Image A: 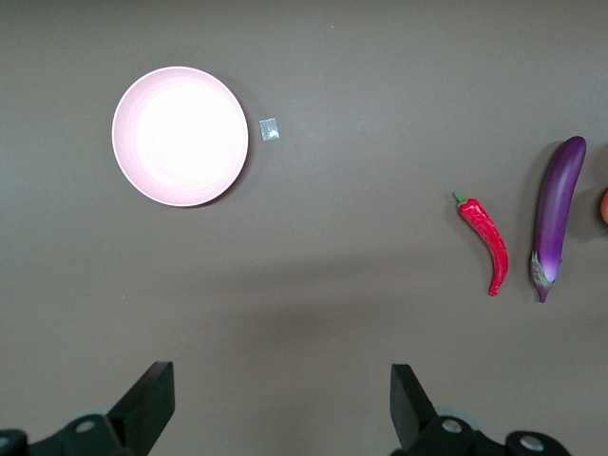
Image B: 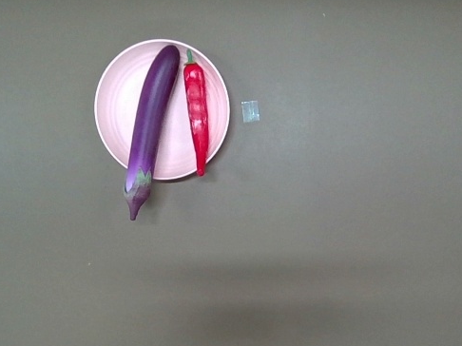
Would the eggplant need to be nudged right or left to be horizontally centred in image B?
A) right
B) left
A
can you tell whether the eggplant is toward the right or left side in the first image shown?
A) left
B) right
B
